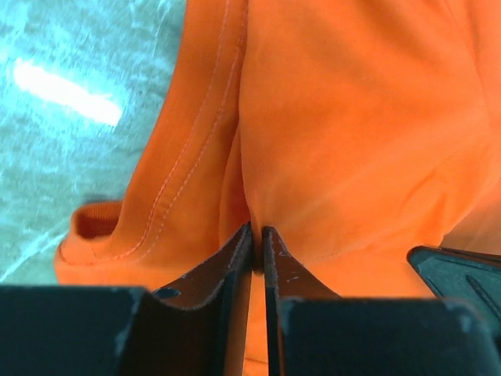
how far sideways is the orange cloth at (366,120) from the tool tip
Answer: Right by 5.4 cm
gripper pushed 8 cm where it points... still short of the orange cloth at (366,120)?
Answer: No
